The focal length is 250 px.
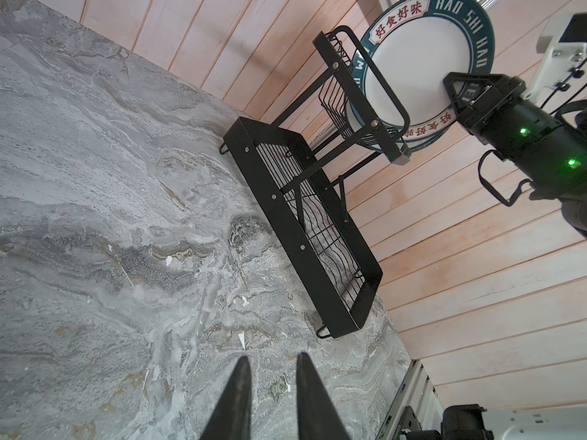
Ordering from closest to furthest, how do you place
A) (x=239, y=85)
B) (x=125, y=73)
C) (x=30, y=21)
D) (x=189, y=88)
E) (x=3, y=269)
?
(x=3, y=269), (x=30, y=21), (x=125, y=73), (x=189, y=88), (x=239, y=85)

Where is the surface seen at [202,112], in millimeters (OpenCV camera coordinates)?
(-187, -202, 491)

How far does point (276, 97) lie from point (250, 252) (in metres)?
0.459

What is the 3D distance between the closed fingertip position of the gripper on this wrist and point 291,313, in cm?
32.8

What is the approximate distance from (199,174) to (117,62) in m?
0.207

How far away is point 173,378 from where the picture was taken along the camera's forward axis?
0.754ft

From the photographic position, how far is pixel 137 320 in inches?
9.01

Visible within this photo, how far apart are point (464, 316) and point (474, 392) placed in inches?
7.36

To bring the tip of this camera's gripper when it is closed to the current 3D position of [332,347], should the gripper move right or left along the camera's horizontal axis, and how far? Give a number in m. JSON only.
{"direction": "right", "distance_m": 0.076}

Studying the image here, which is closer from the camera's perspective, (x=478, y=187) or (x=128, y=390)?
(x=128, y=390)

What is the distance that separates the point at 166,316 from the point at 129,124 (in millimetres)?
259

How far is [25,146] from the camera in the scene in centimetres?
22.5

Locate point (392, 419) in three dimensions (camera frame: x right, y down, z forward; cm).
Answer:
(19.0, 36.3, 48.7)

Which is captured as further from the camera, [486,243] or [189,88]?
[486,243]

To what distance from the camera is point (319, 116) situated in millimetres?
838

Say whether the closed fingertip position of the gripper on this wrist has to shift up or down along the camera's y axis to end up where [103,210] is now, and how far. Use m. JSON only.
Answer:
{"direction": "up", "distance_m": 0.063}

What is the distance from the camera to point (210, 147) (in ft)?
1.489

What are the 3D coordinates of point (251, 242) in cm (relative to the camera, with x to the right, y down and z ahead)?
(-7.3, 3.7, 41.7)

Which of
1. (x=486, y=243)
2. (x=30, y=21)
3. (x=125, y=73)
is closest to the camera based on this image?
(x=30, y=21)

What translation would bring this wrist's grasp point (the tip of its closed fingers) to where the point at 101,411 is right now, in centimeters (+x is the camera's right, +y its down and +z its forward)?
(-14.4, 8.8, 8.7)

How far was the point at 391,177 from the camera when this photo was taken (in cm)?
81.4

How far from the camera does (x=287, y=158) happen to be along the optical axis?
0.648m

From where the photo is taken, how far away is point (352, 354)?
0.490 meters

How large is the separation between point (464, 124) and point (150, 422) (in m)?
0.484

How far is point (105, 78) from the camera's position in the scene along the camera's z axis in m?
0.343

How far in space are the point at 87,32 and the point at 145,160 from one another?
22.2 centimetres

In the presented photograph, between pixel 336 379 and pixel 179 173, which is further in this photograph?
pixel 336 379
